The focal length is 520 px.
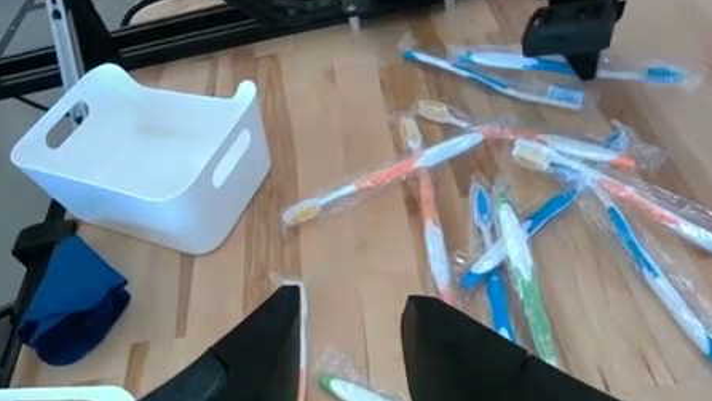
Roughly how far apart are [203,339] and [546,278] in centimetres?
24.6

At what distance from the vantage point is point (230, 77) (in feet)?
1.91

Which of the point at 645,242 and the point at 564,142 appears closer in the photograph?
the point at 645,242

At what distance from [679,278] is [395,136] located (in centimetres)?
23.9

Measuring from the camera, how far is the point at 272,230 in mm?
427

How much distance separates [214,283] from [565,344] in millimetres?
253

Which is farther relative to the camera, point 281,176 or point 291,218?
point 281,176

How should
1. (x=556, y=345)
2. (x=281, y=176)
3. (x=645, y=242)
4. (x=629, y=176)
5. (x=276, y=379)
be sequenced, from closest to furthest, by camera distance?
(x=276, y=379)
(x=556, y=345)
(x=645, y=242)
(x=629, y=176)
(x=281, y=176)

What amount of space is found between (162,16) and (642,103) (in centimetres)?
57.0

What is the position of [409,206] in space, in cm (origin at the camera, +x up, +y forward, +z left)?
(-0.5, 42.3, -4.1)

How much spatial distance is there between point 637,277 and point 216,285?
298 mm

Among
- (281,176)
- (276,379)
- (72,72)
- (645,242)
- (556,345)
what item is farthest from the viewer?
(72,72)

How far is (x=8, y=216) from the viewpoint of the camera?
5.618 ft

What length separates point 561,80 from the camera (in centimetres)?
49.3

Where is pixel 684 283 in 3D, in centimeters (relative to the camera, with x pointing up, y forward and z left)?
(-5.4, 35.1, -20.9)

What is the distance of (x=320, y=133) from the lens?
497mm

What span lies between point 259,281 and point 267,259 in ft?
0.07

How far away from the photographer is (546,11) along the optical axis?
38.7cm

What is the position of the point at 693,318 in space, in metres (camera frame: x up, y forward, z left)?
(-0.072, 0.333, -0.204)

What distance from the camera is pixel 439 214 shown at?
0.41 meters

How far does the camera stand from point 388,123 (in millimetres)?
491

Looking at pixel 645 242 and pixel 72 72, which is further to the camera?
pixel 72 72

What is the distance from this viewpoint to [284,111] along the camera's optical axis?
0.53 m
